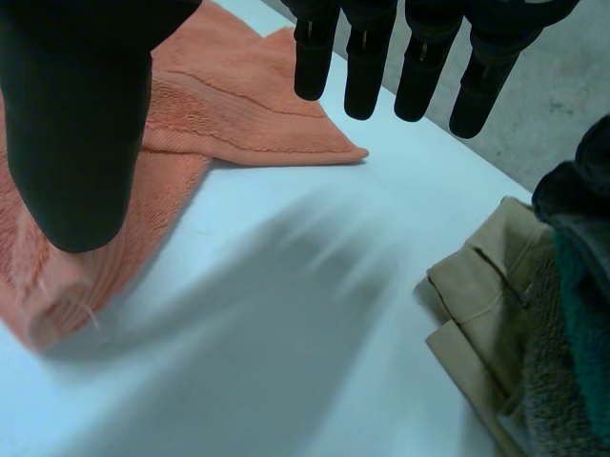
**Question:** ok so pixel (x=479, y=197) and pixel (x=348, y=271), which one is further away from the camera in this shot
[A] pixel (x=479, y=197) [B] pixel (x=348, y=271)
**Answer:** [A] pixel (x=479, y=197)

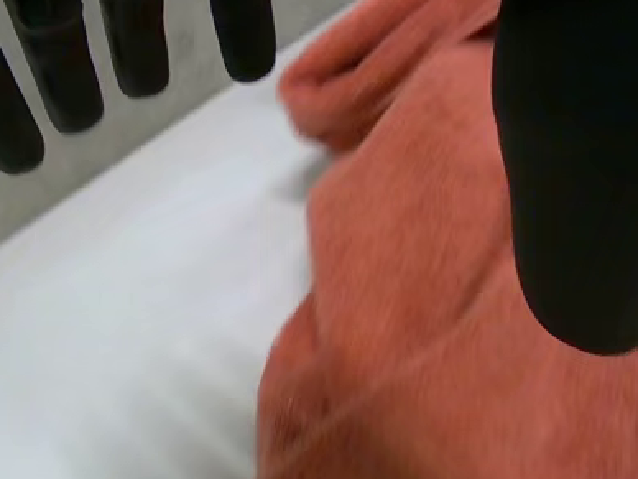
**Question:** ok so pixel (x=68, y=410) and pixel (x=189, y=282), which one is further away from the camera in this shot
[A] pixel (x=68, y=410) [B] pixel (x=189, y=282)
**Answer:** [B] pixel (x=189, y=282)

